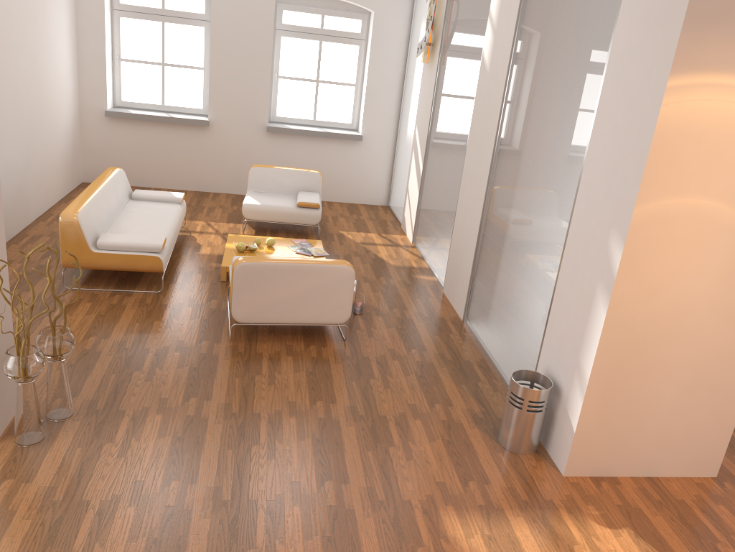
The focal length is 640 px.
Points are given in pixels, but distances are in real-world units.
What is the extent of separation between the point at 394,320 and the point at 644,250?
8.59 ft

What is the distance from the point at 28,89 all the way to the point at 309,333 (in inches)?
163

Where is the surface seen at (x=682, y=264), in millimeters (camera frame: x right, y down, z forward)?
(1641, -62, 3310)

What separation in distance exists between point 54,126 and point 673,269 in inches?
271

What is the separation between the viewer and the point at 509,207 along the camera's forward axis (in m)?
4.80

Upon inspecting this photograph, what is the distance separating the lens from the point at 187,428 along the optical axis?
12.3ft

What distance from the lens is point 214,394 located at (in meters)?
4.10

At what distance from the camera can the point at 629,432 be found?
3.66 metres

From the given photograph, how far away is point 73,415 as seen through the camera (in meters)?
3.72

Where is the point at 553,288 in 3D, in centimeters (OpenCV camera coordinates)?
(117, 8, 402)

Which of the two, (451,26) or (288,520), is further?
(451,26)

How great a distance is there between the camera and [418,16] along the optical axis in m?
8.20

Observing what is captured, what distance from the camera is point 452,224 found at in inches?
245

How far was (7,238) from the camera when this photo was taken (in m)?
6.26

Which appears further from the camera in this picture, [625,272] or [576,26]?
[576,26]

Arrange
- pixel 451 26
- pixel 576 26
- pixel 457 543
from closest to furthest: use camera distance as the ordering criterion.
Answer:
pixel 457 543 → pixel 576 26 → pixel 451 26

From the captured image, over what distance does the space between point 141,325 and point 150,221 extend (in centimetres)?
165

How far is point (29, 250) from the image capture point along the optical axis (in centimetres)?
611

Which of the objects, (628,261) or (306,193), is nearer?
(628,261)

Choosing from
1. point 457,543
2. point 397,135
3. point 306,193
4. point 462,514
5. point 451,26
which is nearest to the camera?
point 457,543

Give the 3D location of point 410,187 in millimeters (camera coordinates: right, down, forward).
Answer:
(545, -1104, 7992)

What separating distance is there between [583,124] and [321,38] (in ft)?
19.3

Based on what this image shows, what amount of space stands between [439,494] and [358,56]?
22.9 ft
